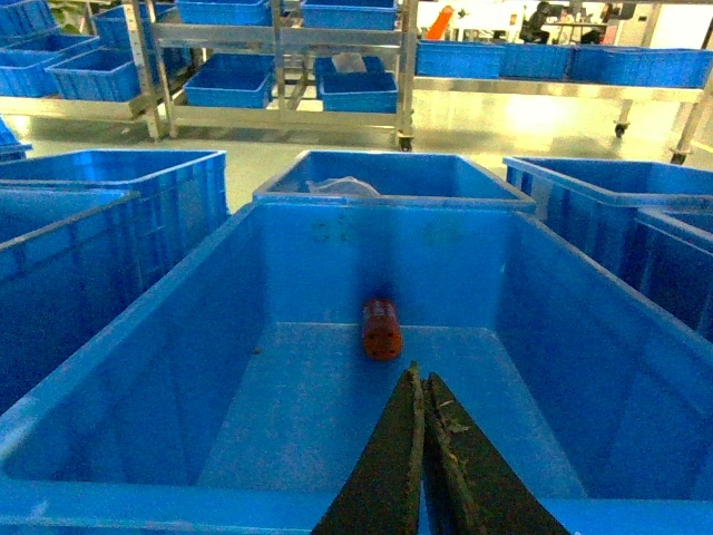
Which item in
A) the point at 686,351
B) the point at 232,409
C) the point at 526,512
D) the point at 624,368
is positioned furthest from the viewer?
the point at 232,409

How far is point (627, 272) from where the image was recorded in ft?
1.879

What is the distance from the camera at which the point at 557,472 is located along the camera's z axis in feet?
1.175

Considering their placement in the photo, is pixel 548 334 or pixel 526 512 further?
pixel 548 334

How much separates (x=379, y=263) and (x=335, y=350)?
0.116 m

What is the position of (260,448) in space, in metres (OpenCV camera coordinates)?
(-0.090, 0.146, 0.382)

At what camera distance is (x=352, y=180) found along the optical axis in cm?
77.1

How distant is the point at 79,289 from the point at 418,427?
0.473 metres

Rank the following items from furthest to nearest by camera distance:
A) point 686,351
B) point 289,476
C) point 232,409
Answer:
point 232,409 > point 289,476 > point 686,351

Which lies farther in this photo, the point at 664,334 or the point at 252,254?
the point at 252,254

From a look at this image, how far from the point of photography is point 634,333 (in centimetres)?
28.9

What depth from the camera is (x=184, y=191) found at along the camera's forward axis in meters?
0.757

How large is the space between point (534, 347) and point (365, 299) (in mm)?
207

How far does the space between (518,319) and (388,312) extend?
0.144 meters

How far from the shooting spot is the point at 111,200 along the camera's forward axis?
554 millimetres

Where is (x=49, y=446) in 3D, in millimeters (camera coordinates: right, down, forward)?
(-125, 67, 176)

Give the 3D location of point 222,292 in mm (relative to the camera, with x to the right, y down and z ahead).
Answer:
(-124, 13, 389)

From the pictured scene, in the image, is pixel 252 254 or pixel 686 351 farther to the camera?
pixel 252 254

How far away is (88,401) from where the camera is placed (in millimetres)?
200

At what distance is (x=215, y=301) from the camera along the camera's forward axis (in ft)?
1.219

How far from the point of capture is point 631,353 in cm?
29.2

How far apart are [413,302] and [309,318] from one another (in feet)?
0.436

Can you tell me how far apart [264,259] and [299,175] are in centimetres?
30.4
